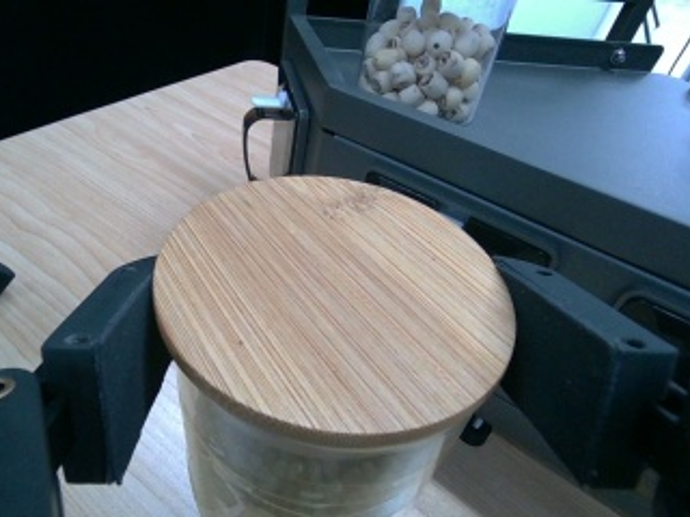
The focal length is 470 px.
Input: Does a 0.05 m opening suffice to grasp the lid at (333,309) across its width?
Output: Nope.
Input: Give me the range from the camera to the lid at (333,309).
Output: 7.9 cm.
